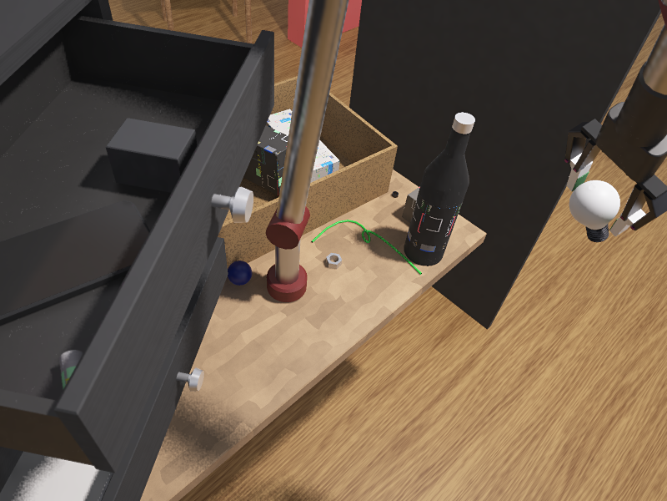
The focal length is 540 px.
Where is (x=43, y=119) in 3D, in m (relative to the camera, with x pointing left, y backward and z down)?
(0.279, -0.519, -0.126)

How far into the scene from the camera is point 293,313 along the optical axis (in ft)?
2.991

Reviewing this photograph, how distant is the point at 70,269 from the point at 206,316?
0.336 metres

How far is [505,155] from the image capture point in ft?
4.541

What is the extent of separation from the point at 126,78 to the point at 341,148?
669 millimetres

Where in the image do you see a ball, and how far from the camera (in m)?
(239, 272), 0.911 m

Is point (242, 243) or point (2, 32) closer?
point (2, 32)

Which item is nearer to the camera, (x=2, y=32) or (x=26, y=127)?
(x=2, y=32)

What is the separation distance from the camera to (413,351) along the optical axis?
67.13 inches

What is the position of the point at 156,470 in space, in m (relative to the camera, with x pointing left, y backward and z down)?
(0.239, -0.728, 0.297)

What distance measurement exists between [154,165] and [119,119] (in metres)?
0.118

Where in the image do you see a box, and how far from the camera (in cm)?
[150, 154], 43.8 cm

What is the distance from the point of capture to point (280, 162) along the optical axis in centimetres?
101.0

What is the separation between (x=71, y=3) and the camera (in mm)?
483

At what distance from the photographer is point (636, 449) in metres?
1.552

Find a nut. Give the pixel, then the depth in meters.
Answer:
(335, 258), 0.992 meters

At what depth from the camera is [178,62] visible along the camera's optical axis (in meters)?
0.537

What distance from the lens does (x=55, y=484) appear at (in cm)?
59.2

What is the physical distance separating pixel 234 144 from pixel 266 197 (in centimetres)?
64.8
